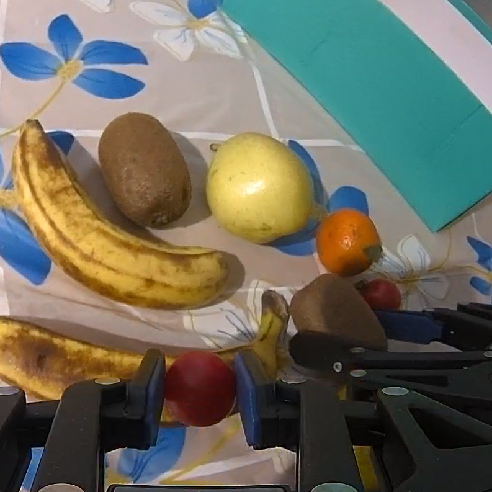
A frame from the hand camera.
Moving the browned banana away from the photo's centre by pulling: which side is the puller on, right or left?
left
If the browned banana slid steadily leftward across the picture while the yellow-green pear stayed put, would their side-to-side gap shrink at first?
no
To drag the yellow-green pear away from the kiwi, should I pull it rightward in the picture?
yes
Suppose the kiwi gets nudged to the right in the picture; would it end up more centred?
yes
